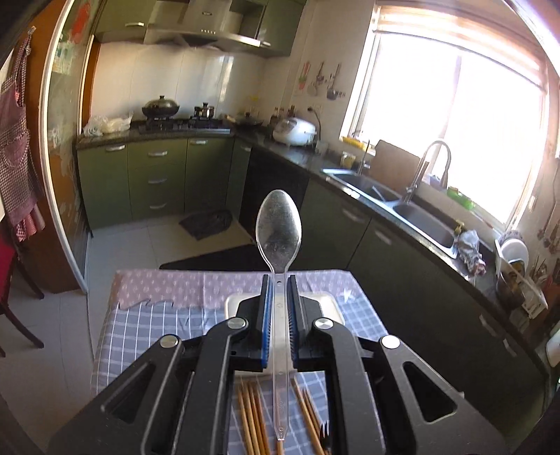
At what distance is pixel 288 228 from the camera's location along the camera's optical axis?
0.14 metres

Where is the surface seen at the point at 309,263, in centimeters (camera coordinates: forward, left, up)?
(122.8, -17.9, -19.6)

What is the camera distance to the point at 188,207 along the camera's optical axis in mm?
1759

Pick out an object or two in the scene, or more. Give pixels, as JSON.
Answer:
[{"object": "clear plastic spoon", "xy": [279, 231]}]

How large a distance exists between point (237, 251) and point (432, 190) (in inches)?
56.78

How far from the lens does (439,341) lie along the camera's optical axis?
622 millimetres

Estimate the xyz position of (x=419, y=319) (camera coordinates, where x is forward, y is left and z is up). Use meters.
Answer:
(0.708, -0.596, -0.380)

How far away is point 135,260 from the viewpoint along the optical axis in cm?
128.6

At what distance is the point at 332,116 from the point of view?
1.51 meters

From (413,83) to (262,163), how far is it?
124.6 centimetres

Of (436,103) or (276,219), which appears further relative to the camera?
(436,103)

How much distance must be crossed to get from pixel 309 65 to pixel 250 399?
216.7 cm

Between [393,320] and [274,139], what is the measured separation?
4.761 feet

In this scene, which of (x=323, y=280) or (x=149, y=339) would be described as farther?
(x=323, y=280)

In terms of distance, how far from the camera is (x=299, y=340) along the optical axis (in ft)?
0.24

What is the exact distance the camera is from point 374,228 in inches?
33.32

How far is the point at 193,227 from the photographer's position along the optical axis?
68.35 inches

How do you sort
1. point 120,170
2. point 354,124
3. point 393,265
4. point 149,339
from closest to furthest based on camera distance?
point 149,339
point 393,265
point 120,170
point 354,124
